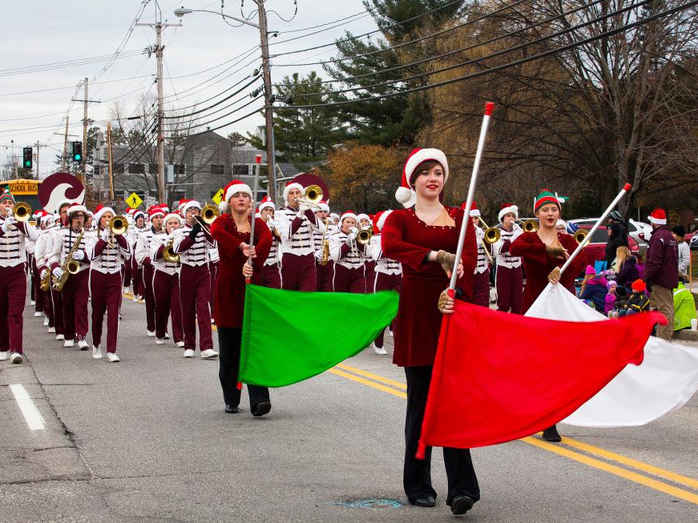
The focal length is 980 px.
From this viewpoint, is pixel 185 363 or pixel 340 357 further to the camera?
pixel 185 363

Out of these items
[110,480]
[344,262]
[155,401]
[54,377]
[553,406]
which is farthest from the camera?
[344,262]

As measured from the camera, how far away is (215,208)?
14237mm

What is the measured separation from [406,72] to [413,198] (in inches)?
1838

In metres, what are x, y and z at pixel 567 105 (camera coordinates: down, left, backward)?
(-5.38, -7.54, -33.97)

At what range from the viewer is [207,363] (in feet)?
44.3

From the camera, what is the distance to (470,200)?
5.50 meters

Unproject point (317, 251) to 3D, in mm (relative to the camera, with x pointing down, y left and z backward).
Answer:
(-177, 532, -16712)

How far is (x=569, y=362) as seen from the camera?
5740mm

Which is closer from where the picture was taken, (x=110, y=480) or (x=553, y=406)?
(x=553, y=406)

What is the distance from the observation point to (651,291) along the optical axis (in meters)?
15.6

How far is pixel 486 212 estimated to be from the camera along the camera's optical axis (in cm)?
4990

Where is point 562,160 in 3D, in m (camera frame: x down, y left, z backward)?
(-3.60, -7.64, -35.19)

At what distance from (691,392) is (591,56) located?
92.3ft

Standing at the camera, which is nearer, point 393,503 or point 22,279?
point 393,503

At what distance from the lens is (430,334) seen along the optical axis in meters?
6.17

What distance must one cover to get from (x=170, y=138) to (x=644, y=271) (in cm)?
5816

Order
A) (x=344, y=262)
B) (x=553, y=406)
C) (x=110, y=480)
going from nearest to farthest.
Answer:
(x=553, y=406)
(x=110, y=480)
(x=344, y=262)

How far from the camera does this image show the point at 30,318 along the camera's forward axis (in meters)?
20.9

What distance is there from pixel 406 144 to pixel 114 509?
52833mm

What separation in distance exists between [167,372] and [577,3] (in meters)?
23.4

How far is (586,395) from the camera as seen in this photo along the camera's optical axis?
5.65 m

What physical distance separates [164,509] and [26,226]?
858 cm
